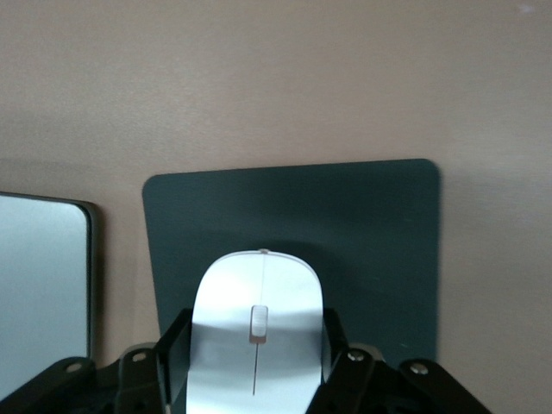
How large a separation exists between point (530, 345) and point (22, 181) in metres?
0.297

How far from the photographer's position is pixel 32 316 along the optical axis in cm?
18.4

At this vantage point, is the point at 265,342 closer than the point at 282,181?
Yes

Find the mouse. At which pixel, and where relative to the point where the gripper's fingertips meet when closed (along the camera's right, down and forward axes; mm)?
(257, 331), offset (2, -12, -26)

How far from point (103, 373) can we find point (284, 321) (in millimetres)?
68

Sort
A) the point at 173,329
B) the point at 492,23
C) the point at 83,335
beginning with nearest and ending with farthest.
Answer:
the point at 173,329, the point at 492,23, the point at 83,335

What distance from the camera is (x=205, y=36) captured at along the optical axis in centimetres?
16.8

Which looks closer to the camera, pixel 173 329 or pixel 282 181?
pixel 173 329

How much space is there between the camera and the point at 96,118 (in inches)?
6.91

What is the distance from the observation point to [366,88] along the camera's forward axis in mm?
169

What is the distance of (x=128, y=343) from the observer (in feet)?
0.635

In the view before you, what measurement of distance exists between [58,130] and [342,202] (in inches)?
6.15

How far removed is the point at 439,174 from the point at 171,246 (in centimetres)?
14.8

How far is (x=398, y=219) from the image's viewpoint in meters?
0.177

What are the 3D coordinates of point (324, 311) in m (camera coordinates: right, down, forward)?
(0.022, 0.048, 0.157)

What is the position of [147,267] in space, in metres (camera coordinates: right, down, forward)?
(-0.073, 0.032, 0.187)

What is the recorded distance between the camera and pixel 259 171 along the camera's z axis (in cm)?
17.5

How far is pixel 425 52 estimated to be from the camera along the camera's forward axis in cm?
16.6
